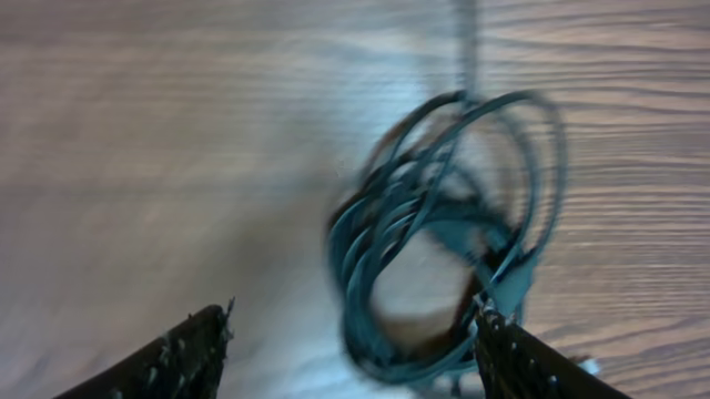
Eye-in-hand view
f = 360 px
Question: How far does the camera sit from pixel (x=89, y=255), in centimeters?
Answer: approx. 18.8 cm

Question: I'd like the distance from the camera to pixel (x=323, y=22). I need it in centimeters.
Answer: approx. 18.3 cm

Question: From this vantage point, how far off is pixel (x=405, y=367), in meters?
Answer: approx. 0.198 m

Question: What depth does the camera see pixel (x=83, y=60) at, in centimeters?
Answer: approx. 17.9 cm

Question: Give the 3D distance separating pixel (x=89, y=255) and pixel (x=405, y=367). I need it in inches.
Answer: approx. 7.1 in

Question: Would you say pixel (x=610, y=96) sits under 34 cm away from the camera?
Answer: yep

